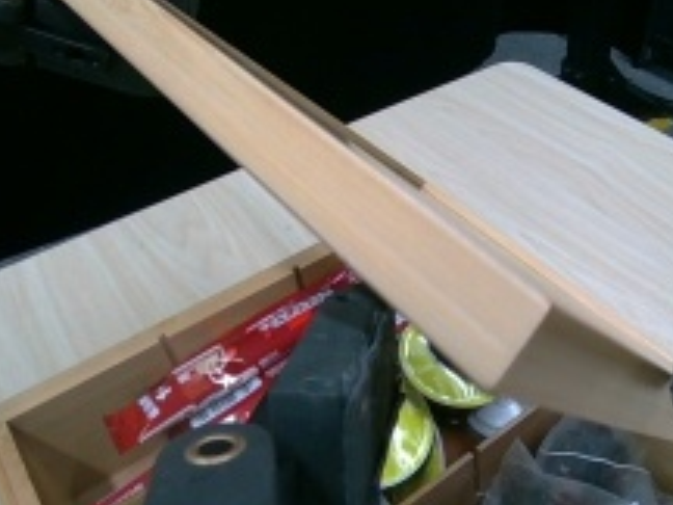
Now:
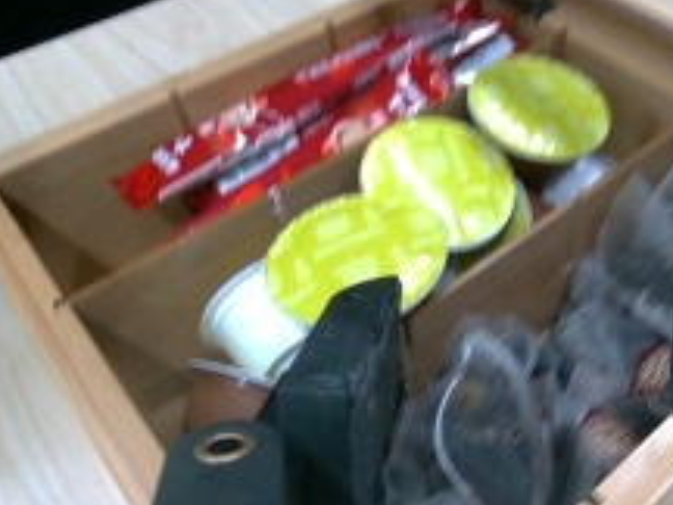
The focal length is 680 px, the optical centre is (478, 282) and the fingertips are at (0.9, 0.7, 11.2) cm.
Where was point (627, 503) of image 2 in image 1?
out of view
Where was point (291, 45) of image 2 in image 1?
[259, 290]
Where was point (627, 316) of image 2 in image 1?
out of view
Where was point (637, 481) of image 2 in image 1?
out of view
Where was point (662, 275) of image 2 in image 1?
out of view
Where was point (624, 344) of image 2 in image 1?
out of view
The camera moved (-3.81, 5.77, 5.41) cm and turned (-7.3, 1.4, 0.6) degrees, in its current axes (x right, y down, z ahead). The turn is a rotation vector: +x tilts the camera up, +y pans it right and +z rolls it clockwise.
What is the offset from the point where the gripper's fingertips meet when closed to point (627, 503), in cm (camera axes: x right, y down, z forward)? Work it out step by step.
Same point in image 1: out of view, so can't triangulate
Estimated depth ~ 15.5 cm
Right of the camera = (x - centre x) * depth / focal length = (627 - 478) * 15.5 / 680 = 3.4 cm
Down from the camera = (y - centre y) * depth / focal length = (503 - 282) * 15.5 / 680 = 5.0 cm
Offset = (right, down, depth) - fingertips = (3.4, 5.0, 15.5) - (0.9, 0.7, 11.2) = (2.5, 4.3, 4.3) cm
Between the fingers? no
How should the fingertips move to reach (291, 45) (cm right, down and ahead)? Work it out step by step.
Same point in image 1: (259, 290)
Lens distortion: small
Corrected for the turn = (259, 290) rotated by (7.3, -1.4, -0.6) degrees = (239, 205)
Parallax in y = 205 - 45 = 160 px
Pixels from centre = 205 - 282 = -77 px
Depth = (focal length * move down - pixels from centre * move ahead) / parallax = (680 * 5.77 - (-77) * 5.41) / 160 = (3923.6 - (-416.57)) / 160 = 4340.17 / 160 = 27.1 cm
Right of the camera = (x - centre x) * depth / focal length = (291 - 478) * 27.1 / 680 = -7.5 cm
Down from the camera = (y - centre y) * depth / focal length = (45 - 282) * 27.1 / 680 = -9.4 cm
Offset = (right, down, depth) - fingertips = (-7.5, -9.4, 27.1) - (0.9, 0.7, 11.2) = (-8.4, -10.1, 15.9) cm
Between the fingers? no
